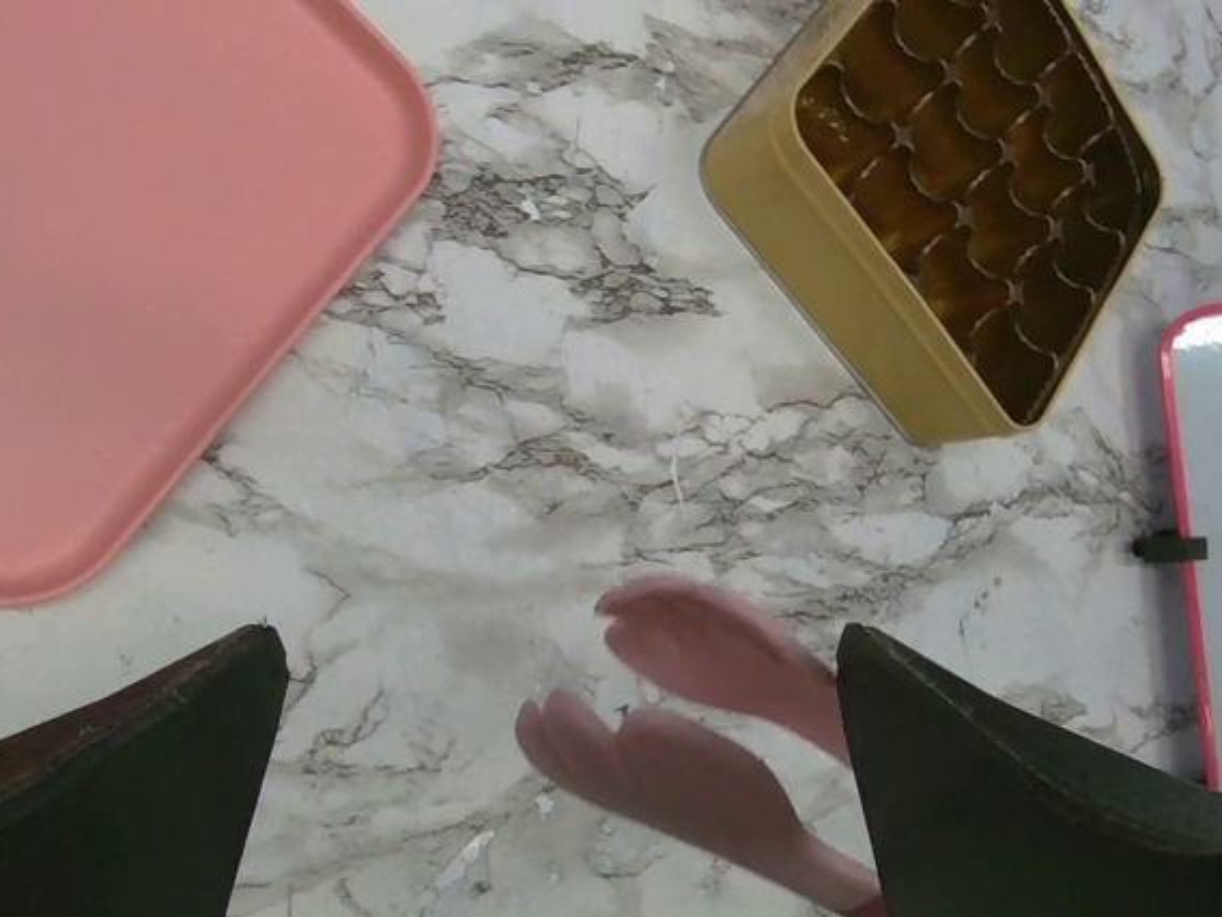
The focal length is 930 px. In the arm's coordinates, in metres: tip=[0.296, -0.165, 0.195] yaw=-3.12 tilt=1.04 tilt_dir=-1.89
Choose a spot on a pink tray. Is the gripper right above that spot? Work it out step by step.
Pink tray: pixel (186, 145)
Where the gripper would land: (309, 622)
Gap right in the image ~ -0.043 m
Gap up in the image ~ 0.149 m
Image right, in the arm's axes = (cos(yaw), sin(yaw)) = (cos(-3.12), sin(-3.12)) = (-1.000, -0.022)
Image up, in the arm's axes = (-sin(yaw), cos(yaw)) = (0.022, -1.000)
Move = gap right * image right + gap up * image up = -0.043 * (-1.000, -0.022) + 0.149 * (0.022, -1.000) = (0.046, -0.148) m
New position = tip + move = (0.296, -0.165) + (0.046, -0.148) = (0.342, -0.313) m
Distance to move = sqrt(0.046**2 + (-0.148)**2) = 0.155 m
Lined up (within 0.02 m)? 0.155 >= 0.02, so no
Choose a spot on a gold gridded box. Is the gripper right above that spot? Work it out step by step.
Gold gridded box: pixel (932, 181)
Where the gripper would land: (309, 622)
Gap right in the image ~ 0.242 m
Gap up in the image ~ 0.182 m
Image right, in the arm's axes = (cos(yaw), sin(yaw)) = (cos(-3.12), sin(-3.12)) = (-1.000, -0.022)
Image up, in the arm's axes = (-sin(yaw), cos(yaw)) = (0.022, -1.000)
Move = gap right * image right + gap up * image up = 0.242 * (-1.000, -0.022) + 0.182 * (0.022, -1.000) = (-0.238, -0.187) m
New position = tip + move = (0.296, -0.165) + (-0.238, -0.187) = (0.058, -0.352) m
Distance to move = sqrt((-0.238)**2 + (-0.187)**2) = 0.303 m
Lined up (within 0.02 m)? 0.303 >= 0.02, so no
